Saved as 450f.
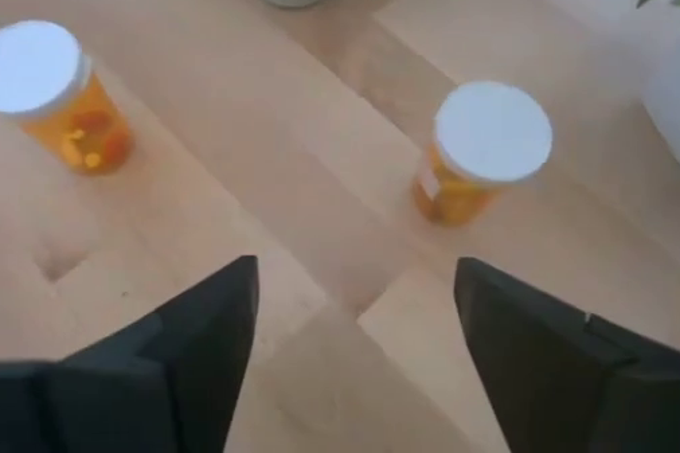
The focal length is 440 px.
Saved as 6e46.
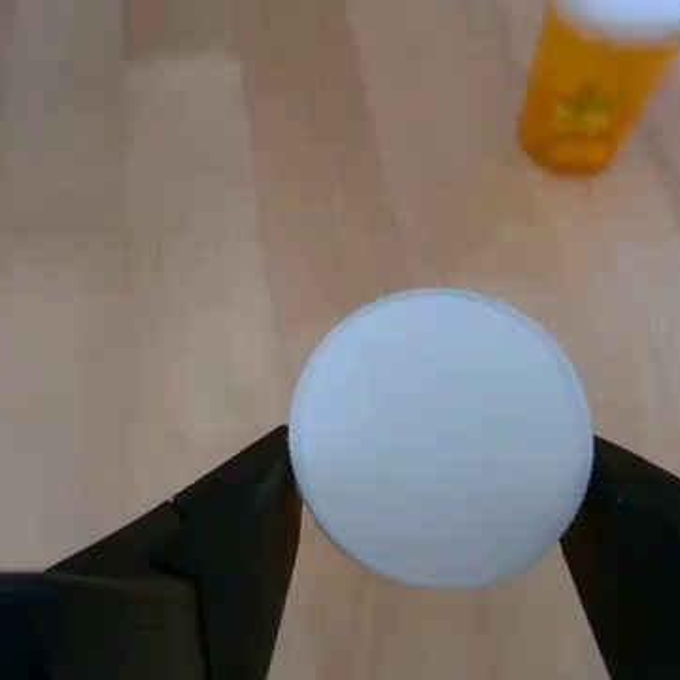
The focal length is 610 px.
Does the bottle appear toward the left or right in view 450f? left
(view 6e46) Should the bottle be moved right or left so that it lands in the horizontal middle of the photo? left
